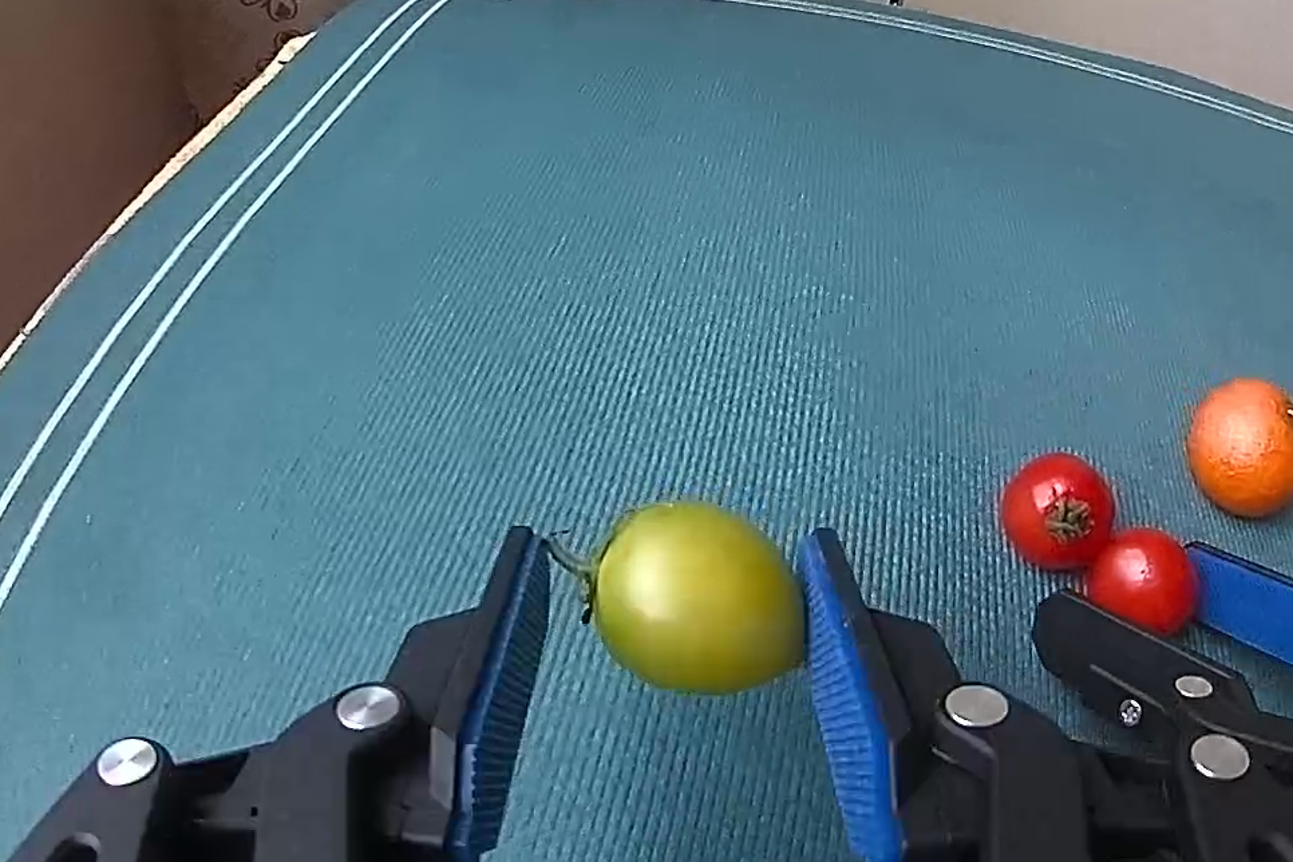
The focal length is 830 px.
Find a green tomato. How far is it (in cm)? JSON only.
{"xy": [692, 596], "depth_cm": 10.6}
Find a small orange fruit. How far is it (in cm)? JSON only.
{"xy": [1244, 439], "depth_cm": 18.3}
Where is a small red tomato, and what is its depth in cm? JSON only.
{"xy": [1058, 506], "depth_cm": 17.0}
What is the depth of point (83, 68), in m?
0.411
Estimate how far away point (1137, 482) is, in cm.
20.2
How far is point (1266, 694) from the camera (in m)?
0.155
